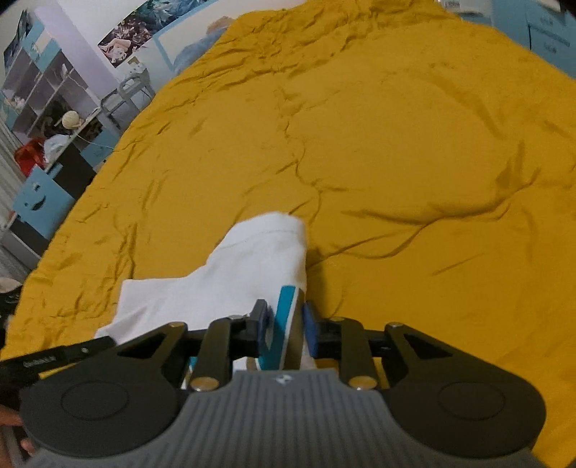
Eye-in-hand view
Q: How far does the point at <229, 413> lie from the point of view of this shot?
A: 5 centimeters.
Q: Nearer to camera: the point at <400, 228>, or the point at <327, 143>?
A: The point at <400, 228>.
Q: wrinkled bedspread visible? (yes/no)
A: Yes.
